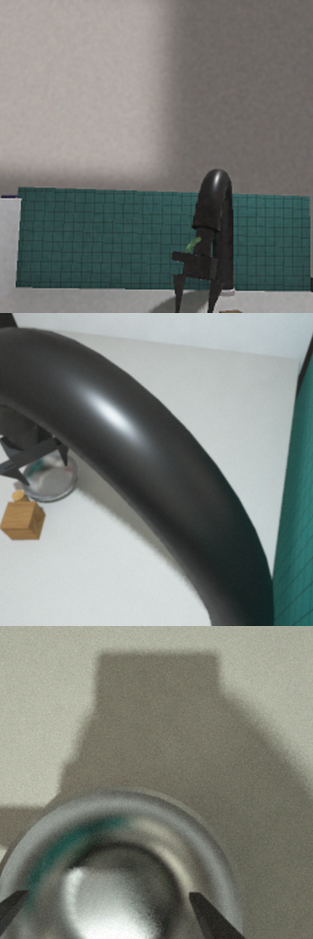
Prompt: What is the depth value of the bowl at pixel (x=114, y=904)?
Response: around 16.6 cm

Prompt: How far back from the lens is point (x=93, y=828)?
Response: around 17.0 cm

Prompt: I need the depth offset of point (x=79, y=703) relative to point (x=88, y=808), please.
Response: around 4.1 cm

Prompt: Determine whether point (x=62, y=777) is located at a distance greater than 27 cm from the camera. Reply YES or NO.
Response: NO

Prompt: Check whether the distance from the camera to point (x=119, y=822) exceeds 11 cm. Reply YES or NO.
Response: YES

